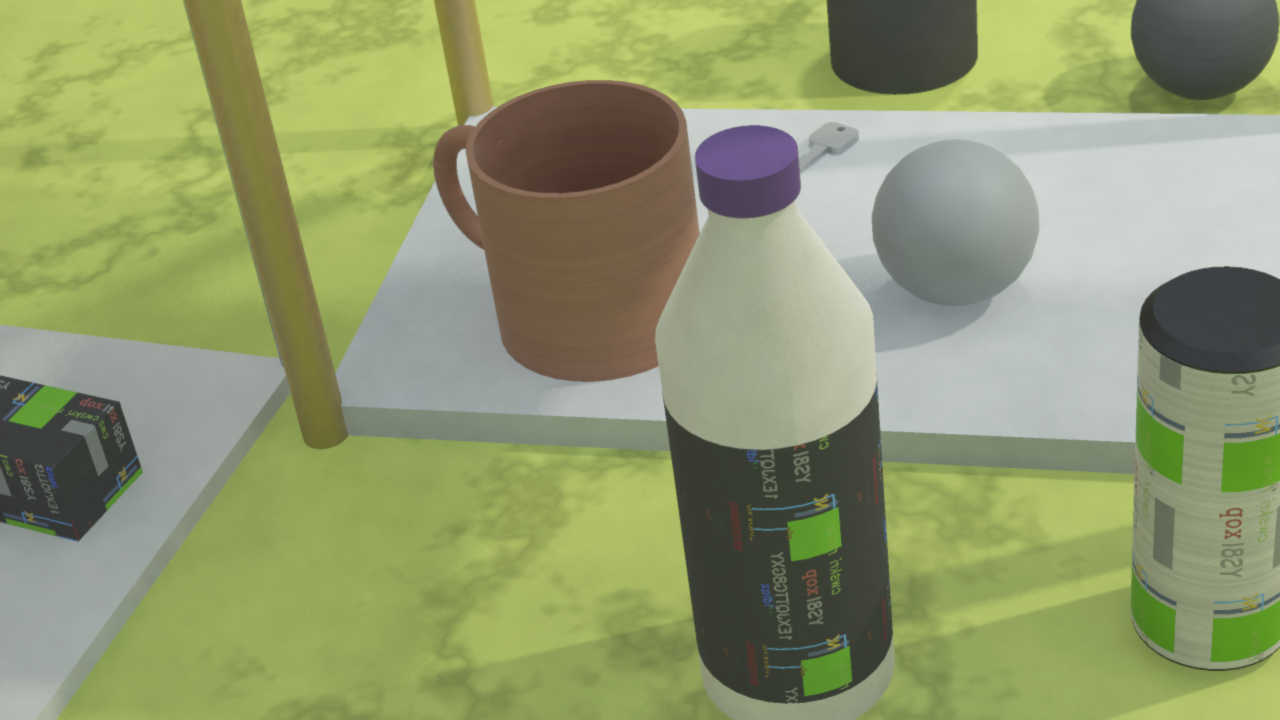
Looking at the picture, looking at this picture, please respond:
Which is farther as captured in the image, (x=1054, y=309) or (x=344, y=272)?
(x=344, y=272)

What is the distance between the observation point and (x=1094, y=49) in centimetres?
105.8

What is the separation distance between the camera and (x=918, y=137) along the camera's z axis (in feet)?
3.225

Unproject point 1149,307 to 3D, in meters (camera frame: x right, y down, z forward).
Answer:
(0.158, -0.016, 0.667)

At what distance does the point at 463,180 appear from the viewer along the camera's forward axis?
39.32 inches

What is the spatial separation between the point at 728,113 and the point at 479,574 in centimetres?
30.9

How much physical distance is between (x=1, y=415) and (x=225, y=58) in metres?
0.178

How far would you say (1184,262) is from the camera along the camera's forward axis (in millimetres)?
883

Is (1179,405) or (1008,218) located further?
(1008,218)

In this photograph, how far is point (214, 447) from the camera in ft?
2.851

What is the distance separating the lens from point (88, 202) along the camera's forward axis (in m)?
1.052

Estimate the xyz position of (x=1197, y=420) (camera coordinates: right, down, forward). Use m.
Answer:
(0.170, 0.018, 0.657)

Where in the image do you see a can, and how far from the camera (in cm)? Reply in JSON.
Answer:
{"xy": [1208, 470], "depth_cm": 66.7}

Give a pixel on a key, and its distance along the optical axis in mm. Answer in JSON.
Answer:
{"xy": [828, 142], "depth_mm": 981}

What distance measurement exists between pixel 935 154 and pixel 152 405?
0.337m

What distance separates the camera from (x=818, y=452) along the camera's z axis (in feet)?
2.137

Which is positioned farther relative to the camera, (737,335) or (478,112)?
(478,112)

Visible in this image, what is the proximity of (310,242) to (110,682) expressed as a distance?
281 millimetres

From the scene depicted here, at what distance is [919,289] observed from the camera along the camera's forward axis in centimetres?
85.4
